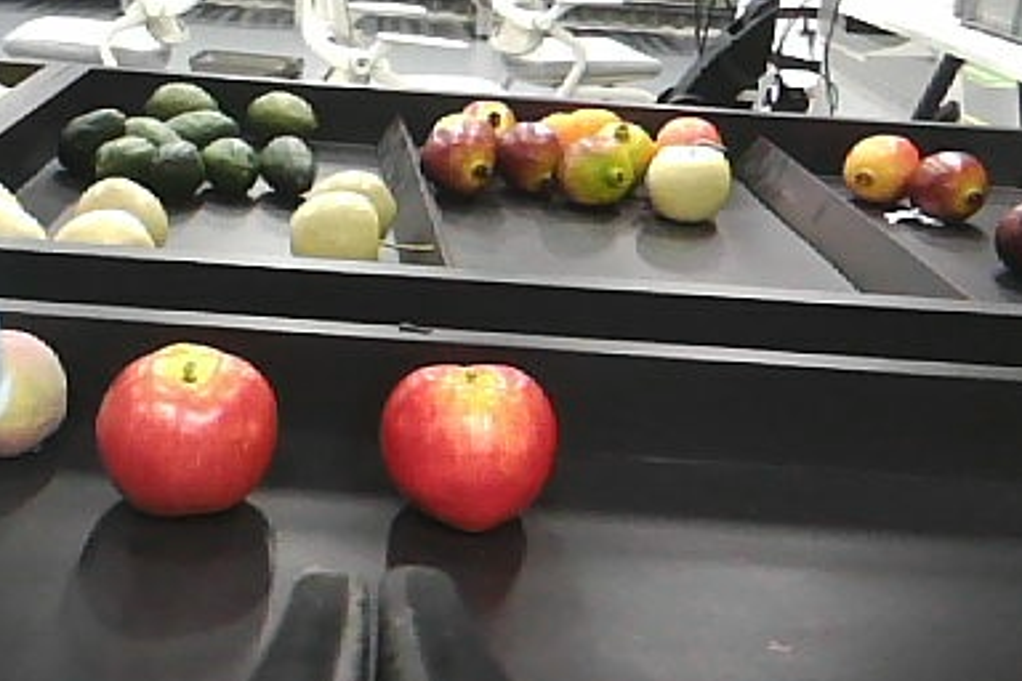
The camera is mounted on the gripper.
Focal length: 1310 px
Before I do anything, I need to know how wide the red apple at <469, 434> is.
Somewhere near 3.7 inches.
From the camera, how far is the red apple at <469, 434>?
It's about 27.5 inches away.
